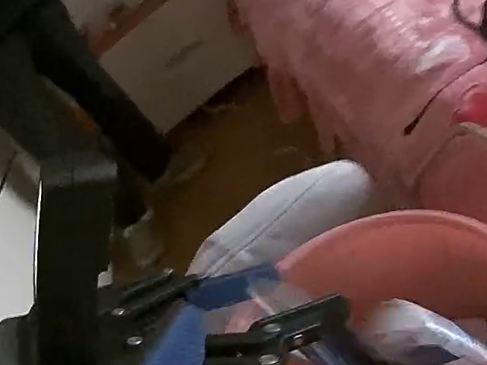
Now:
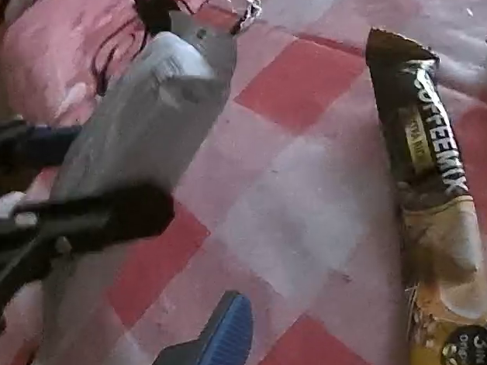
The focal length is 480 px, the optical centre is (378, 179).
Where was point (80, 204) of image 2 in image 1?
moved
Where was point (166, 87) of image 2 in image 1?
moved
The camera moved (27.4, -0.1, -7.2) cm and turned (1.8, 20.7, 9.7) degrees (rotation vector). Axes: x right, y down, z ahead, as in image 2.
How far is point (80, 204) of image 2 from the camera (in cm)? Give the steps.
Same point in image 1: it moved, so can't triangulate
Depth ≈ 12.6 cm
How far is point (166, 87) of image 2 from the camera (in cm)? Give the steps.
Same point in image 1: it moved, so can't triangulate
Depth ≈ 13.4 cm
